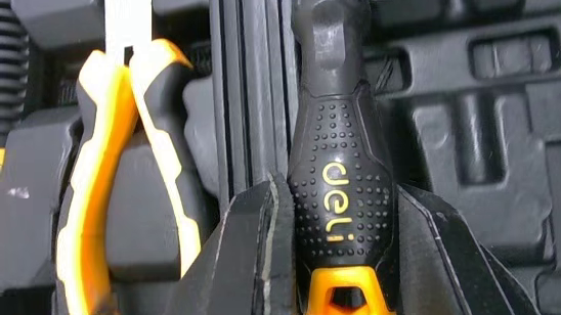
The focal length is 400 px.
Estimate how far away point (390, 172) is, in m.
0.090
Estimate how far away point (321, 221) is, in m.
0.085
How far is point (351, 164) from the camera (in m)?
0.086
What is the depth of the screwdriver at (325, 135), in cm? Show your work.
Physical size: about 2.0 cm
Edge pixels: (294, 139), (382, 130)
Apparent size = sqrt((382 - 294)^2 + (139 - 130)^2) = 88 px
Depth = focal length * physical size / apparent size = 400 * 2.0 / 88 = 9.1 cm
